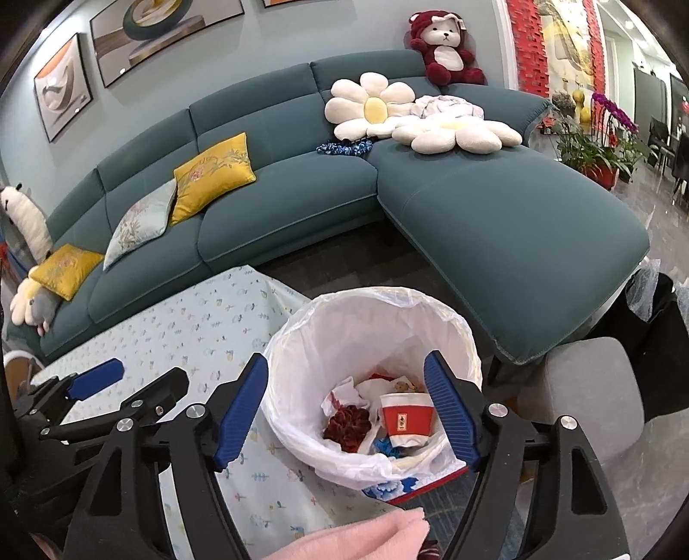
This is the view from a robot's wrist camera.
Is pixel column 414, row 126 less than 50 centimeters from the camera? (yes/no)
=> No.
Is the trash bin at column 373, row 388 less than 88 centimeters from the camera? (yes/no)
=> Yes.
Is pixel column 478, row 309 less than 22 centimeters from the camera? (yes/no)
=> No.
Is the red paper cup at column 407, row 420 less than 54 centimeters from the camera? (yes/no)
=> Yes.
